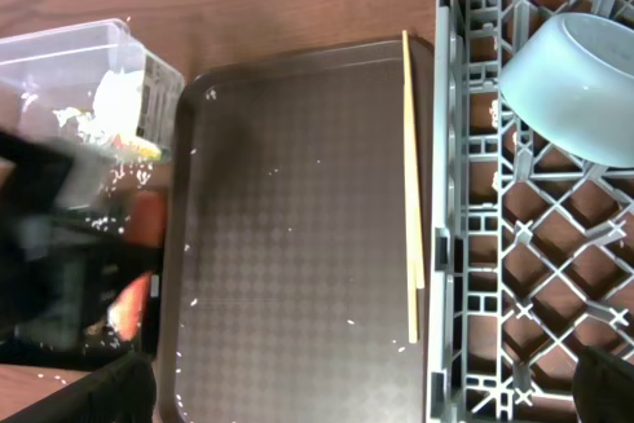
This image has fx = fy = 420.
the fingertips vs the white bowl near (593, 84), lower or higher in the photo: lower
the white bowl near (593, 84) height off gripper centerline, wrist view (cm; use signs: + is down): -4.8
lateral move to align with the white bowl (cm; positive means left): -13.3
